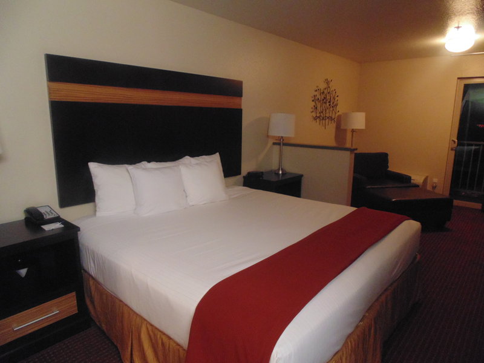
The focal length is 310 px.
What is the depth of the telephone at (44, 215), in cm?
214.3
